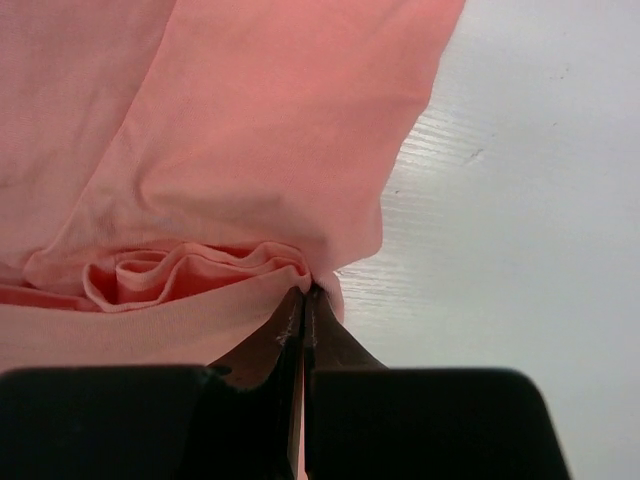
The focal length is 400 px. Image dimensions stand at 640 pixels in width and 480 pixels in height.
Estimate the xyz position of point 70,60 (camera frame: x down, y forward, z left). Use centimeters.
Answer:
(-5.6, 12.0, 7.7)

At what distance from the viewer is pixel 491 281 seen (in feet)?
0.609

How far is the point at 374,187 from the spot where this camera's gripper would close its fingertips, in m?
0.049

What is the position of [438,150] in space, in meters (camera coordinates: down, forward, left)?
(-0.037, 0.159, -0.047)

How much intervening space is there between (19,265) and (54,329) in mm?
26

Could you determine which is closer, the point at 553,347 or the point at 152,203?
the point at 152,203

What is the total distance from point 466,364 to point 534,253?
65 millimetres

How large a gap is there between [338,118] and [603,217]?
137 millimetres

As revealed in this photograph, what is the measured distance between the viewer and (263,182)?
0.137m

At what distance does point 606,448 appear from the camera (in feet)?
0.797

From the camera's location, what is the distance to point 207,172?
5.25 inches

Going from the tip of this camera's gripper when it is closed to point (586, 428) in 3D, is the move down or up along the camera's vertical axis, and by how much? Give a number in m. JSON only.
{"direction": "down", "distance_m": 0.092}

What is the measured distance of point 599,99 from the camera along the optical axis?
16.3 cm

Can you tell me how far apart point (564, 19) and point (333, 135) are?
0.100 meters

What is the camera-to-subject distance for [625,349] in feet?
0.708

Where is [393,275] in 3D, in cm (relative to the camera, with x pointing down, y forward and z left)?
(1.4, 17.6, -3.2)

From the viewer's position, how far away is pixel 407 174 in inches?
6.32

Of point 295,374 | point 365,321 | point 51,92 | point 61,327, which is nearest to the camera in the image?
point 295,374

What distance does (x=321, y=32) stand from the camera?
132mm

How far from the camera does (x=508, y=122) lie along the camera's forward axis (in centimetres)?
16.0

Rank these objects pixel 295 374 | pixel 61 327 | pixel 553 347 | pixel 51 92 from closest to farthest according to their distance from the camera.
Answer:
pixel 295 374, pixel 51 92, pixel 61 327, pixel 553 347

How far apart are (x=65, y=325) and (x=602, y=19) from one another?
233 millimetres

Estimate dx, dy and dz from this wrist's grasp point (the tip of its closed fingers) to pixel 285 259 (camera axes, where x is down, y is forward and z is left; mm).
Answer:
(-13, 2, 9)

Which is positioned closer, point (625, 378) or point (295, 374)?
point (295, 374)

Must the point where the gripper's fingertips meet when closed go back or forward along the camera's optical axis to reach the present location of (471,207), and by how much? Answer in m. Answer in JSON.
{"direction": "forward", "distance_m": 0.021}

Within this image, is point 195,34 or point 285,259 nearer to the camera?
point 195,34

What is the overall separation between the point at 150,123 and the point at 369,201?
0.271 ft
